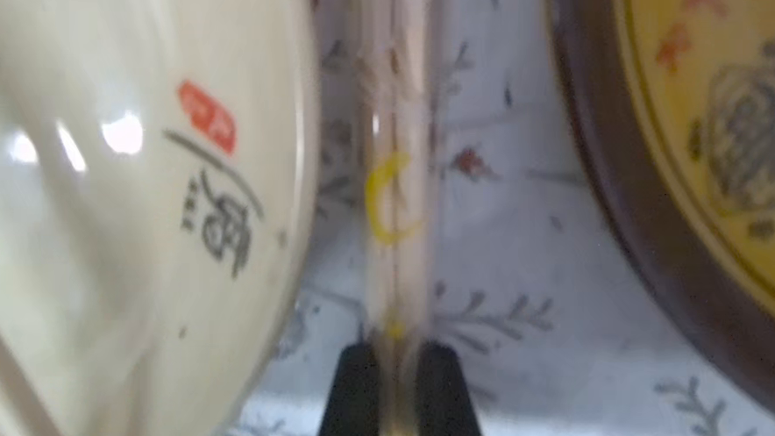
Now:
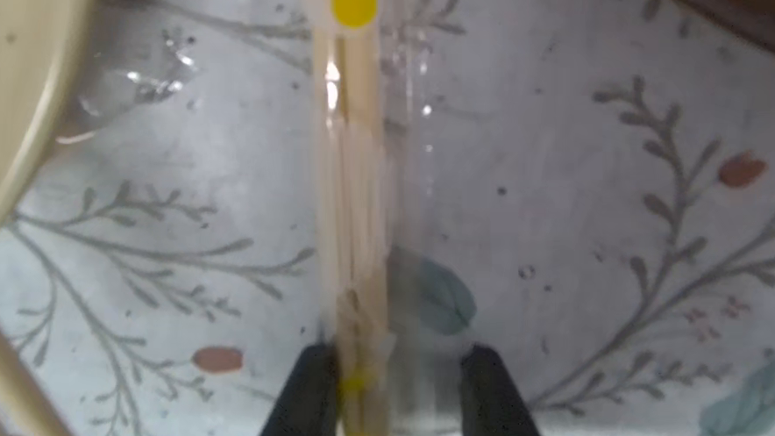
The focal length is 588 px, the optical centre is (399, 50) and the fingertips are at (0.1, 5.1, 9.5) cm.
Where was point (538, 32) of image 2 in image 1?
[615, 336]
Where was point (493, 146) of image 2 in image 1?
[564, 415]
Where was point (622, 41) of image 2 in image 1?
[684, 349]
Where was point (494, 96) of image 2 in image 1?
[571, 379]
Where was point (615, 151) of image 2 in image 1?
[667, 429]
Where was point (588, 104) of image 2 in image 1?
[649, 393]
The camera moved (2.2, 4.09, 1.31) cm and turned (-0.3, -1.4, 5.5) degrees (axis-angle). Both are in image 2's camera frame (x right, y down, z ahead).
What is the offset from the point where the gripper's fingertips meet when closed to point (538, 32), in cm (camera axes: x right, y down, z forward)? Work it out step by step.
Same point in image 1: (615, 336)
Lens distortion: small, but non-square pixels can throw off triangulation
Estimated depth ≈ 8.1 cm
Right of the camera = (x - centre x) · depth / focal length = (538 - 399) · 8.1 / 588 = 1.9 cm
Down from the camera = (y - centre y) · depth / focal length = (32 - 50) · 8.1 / 588 = -0.2 cm
From the fingertips = (right, down, depth) - fingertips = (1.9, -0.2, 8.1) - (0.1, 5.1, 9.5) = (1.8, -5.3, -1.4) cm
Is that point where the fingertips would close? no
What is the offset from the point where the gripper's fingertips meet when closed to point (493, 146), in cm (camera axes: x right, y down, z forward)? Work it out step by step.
Same point in image 1: (564, 415)
Lens distortion: small, but non-square pixels can throw off triangulation
Estimated depth ≈ 8.6 cm
Right of the camera = (x - centre x) · depth / focal length = (493 - 399) · 8.6 / 588 = 1.4 cm
Down from the camera = (y - centre y) · depth / focal length = (146 - 50) · 8.6 / 588 = 1.4 cm
From the fingertips = (right, down, depth) - fingertips = (1.4, 1.4, 8.6) - (0.1, 5.1, 9.5) = (1.3, -3.7, -0.9) cm
Is that point where the fingertips would close? no
